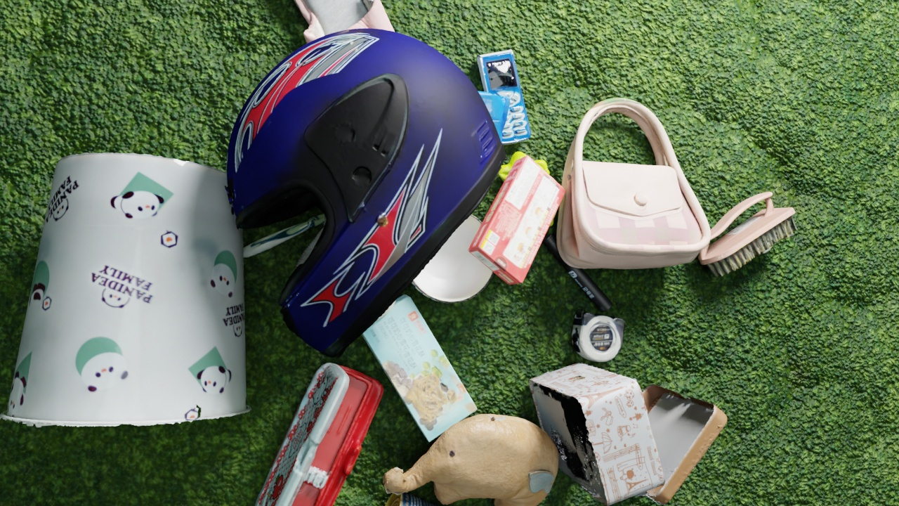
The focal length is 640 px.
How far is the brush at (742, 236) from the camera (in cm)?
91.4
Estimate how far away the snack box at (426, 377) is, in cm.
81.4
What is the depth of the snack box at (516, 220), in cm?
80.9
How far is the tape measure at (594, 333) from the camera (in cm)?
87.8
